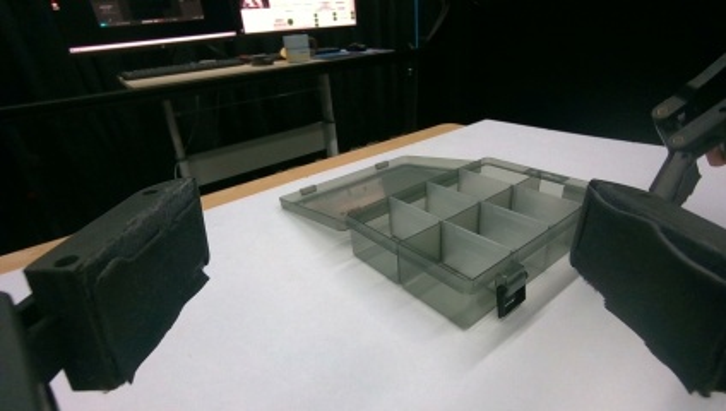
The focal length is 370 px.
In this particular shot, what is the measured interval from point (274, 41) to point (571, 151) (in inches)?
52.91

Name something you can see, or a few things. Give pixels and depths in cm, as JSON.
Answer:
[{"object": "box", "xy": [463, 232], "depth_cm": 27.7}]

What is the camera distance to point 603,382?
200mm

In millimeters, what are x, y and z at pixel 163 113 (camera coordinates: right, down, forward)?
(-882, -406, 1632)

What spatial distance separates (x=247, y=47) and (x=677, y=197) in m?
1.61

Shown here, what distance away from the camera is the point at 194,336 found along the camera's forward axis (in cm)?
25.5

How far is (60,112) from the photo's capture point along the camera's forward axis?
0.90 meters

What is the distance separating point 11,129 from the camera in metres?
1.06

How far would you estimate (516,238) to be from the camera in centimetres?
30.0

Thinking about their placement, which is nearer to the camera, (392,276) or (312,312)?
(312,312)

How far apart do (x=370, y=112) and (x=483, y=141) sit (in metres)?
1.50

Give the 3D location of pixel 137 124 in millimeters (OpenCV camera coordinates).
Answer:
(-975, -354, 1598)

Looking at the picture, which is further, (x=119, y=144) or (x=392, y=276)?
(x=119, y=144)

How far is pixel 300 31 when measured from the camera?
5.039ft

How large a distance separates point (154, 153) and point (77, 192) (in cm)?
34.9

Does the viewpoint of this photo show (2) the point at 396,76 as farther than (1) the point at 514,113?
Yes

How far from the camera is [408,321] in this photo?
0.25 meters

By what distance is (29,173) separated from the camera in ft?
3.61
